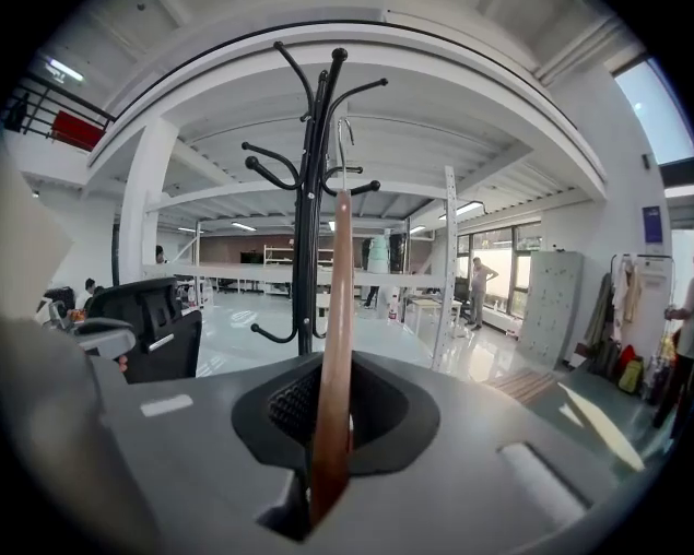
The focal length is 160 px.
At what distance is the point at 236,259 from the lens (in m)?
4.562

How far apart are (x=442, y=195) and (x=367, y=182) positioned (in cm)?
36.0

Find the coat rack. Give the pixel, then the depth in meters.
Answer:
(309, 193), 0.289 meters

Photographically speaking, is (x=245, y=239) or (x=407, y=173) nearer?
(x=407, y=173)

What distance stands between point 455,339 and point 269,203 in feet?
12.336

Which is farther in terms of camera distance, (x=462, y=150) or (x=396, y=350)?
(x=462, y=150)

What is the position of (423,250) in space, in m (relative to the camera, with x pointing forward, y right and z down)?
(4.185, 2.065, -0.714)

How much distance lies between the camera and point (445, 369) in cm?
202.4

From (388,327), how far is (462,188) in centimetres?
243.6

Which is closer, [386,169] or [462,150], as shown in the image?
[462,150]

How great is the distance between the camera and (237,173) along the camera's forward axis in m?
2.062

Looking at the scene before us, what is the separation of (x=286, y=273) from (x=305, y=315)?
40.0cm

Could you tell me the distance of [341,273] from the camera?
0.104 metres

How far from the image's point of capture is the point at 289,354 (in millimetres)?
783

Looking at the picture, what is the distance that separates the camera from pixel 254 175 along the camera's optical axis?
7.201 ft

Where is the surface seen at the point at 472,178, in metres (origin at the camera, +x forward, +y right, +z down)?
(1.784, 1.791, -1.390)

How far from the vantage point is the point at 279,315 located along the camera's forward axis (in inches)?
52.54

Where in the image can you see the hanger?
(338,315)

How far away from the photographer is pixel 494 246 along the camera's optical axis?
10.992ft
